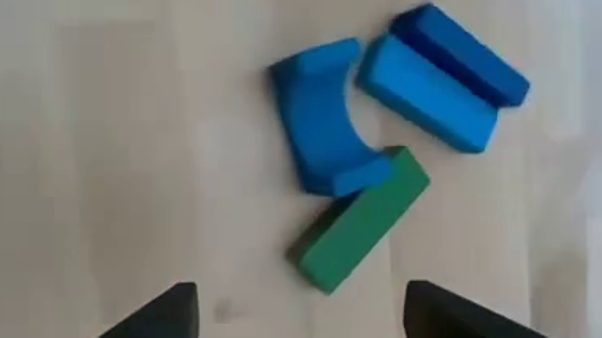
Vertical direction in the photo, the blue block at (403, 80) to the green bar block at (336, 243): down.
The sideways direction that takes the gripper toward the blue block at (403, 80) is right.
To line up with the green bar block at (336, 243), the gripper should sidestep right.
